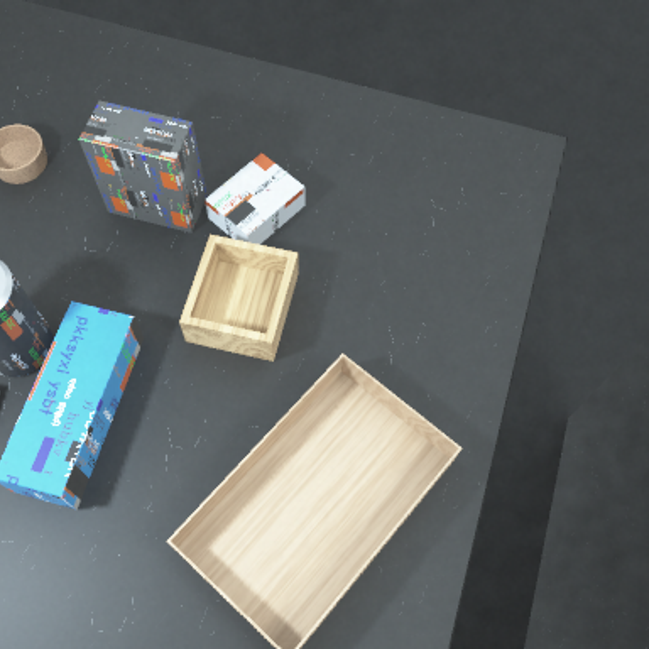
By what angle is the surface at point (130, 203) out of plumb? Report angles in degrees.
about 0 deg

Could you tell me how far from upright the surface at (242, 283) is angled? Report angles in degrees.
about 90 deg

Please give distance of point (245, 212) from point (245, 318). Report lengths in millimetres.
about 108mm

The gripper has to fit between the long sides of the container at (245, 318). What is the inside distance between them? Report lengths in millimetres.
about 73mm

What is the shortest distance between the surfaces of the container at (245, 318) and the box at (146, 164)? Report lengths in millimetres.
about 38mm

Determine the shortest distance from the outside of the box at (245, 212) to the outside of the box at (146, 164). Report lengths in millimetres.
about 10mm

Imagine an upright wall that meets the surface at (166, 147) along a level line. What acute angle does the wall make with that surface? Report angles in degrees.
about 90 deg

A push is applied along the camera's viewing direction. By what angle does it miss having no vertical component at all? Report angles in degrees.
about 64 deg

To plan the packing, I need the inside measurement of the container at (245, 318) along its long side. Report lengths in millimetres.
about 83mm

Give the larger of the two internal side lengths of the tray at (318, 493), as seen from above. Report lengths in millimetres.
about 217mm

